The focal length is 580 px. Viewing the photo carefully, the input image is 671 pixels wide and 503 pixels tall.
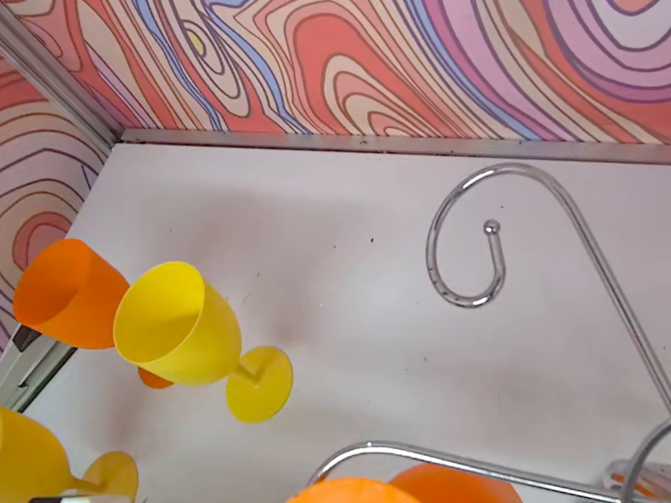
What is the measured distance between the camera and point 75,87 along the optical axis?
0.858m

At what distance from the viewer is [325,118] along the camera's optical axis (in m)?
0.728

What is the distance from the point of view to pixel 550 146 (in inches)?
23.86

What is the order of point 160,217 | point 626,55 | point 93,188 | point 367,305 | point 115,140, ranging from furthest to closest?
point 115,140 > point 93,188 > point 160,217 > point 367,305 > point 626,55

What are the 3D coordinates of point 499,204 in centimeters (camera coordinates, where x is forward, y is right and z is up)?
(58.4, 17.0, 4.5)

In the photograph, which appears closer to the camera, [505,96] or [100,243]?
[505,96]

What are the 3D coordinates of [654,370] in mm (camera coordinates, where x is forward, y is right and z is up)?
(443, 254, -89)

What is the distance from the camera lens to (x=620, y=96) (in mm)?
538

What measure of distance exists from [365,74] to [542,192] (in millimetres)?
229

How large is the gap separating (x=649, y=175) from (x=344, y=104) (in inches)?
13.55

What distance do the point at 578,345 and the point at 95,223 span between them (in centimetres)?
64.6

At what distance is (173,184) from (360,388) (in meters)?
0.404

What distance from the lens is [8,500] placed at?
47.1 cm

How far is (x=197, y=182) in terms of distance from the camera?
78.0cm

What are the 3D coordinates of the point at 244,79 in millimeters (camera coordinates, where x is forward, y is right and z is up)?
(722, -112, 200)

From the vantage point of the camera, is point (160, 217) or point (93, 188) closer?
point (160, 217)

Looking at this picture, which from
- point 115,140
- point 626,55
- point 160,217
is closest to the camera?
point 626,55

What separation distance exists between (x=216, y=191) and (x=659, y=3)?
0.528 meters

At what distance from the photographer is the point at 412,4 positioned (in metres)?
0.543

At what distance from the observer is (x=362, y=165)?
681 mm

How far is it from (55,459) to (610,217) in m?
0.541

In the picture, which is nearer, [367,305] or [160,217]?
[367,305]

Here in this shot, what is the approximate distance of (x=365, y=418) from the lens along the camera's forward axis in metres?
0.532
